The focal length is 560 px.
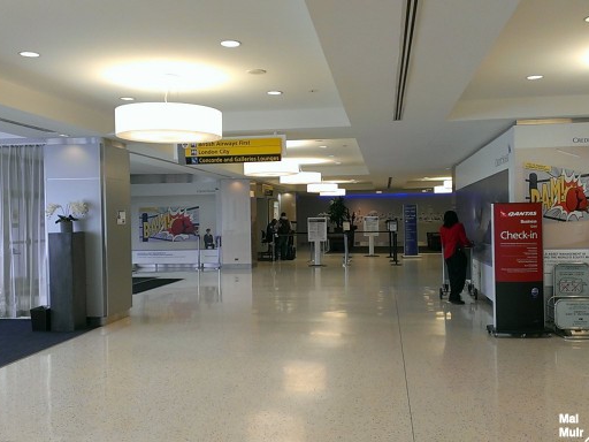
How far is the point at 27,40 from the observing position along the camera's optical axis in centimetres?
554

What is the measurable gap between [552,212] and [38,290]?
348 inches

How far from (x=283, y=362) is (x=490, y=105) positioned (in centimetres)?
497

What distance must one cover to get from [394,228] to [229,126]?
48.3ft

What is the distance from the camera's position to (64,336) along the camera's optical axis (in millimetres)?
8632

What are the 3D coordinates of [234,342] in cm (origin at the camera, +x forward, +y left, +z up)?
(778, 84, -170)

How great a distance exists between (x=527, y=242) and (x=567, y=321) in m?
1.21

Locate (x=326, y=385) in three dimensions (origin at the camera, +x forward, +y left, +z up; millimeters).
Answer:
(5702, -325, -1681)

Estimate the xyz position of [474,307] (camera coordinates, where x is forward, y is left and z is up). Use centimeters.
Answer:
(1048, -340, -164)

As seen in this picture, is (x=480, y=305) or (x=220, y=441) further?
(x=480, y=305)

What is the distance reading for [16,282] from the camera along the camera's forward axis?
33.5 feet

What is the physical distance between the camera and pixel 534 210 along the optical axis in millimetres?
7896

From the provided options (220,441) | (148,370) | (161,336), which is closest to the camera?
(220,441)

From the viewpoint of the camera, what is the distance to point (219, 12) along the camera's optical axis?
4850 mm

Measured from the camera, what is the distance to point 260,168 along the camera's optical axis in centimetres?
1140

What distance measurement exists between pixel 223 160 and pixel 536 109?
5.28 meters

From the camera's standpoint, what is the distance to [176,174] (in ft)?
67.1

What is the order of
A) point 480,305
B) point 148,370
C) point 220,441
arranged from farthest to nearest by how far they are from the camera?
point 480,305
point 148,370
point 220,441

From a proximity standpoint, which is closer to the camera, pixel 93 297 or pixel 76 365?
pixel 76 365

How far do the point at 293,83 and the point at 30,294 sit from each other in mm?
6379

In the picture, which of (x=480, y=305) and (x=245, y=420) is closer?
(x=245, y=420)

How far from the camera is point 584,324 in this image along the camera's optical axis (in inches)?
302

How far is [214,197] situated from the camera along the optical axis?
817 inches
